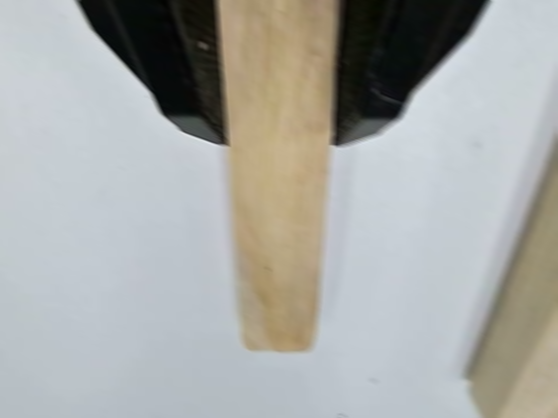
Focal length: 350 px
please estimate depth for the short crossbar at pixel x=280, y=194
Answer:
3.9 inches
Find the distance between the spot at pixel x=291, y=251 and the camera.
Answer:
4.4 inches
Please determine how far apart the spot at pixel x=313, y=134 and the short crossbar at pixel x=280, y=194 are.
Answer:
0.8 inches
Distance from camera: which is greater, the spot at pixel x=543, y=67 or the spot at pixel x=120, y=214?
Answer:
the spot at pixel x=120, y=214
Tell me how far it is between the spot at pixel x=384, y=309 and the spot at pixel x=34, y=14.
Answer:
6.1 inches
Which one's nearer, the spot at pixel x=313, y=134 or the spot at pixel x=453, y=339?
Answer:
the spot at pixel x=313, y=134
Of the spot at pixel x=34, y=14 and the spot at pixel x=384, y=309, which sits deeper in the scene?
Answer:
the spot at pixel x=384, y=309
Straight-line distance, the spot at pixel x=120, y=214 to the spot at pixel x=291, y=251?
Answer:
2.5 inches
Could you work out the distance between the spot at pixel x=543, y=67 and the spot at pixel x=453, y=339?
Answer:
4.5 inches
